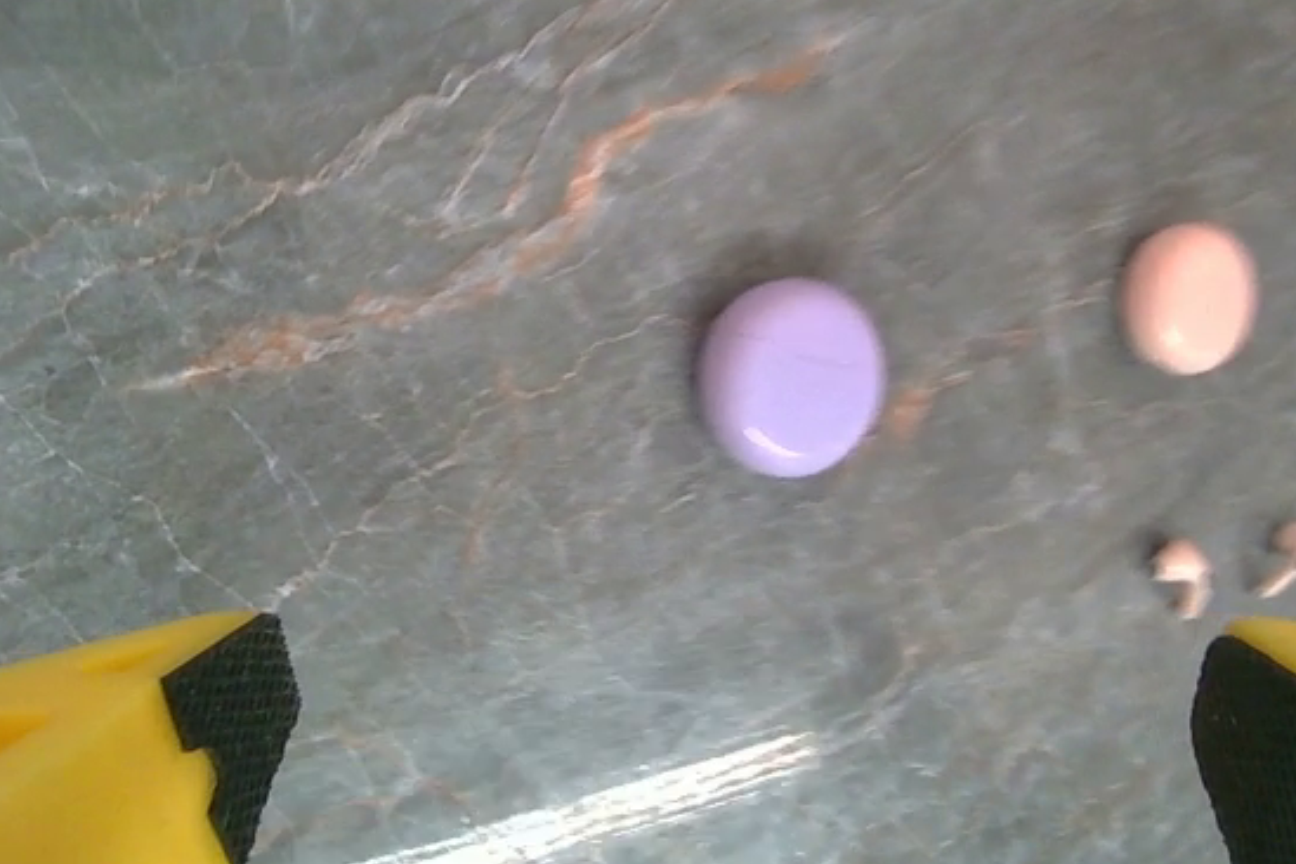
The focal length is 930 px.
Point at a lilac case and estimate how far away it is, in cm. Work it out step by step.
Position in the image: (794, 378)
Edges: (792, 279), (792, 478)
Span in pixels = 478 - 279 = 199 px
Real span ~ 4.9 cm
Depth = focal length * real span / span in pixels = 930 * 4.9 / 199 = 22.9 cm
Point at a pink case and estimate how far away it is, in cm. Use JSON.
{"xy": [1188, 298], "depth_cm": 29.5}
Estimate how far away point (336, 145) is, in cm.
19.2
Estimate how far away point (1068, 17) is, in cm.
29.0
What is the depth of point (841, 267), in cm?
25.3
